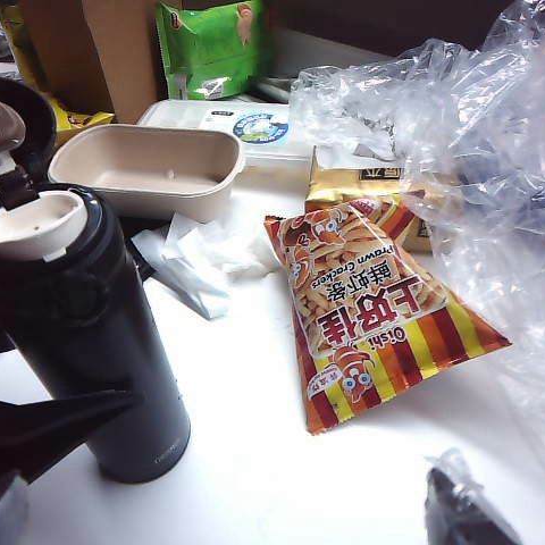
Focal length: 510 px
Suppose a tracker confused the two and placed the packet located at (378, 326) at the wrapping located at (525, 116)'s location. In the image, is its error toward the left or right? right
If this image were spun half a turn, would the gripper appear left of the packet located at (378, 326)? no
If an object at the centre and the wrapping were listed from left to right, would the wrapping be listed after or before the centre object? after
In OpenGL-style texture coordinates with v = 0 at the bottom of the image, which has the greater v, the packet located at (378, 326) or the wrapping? the wrapping
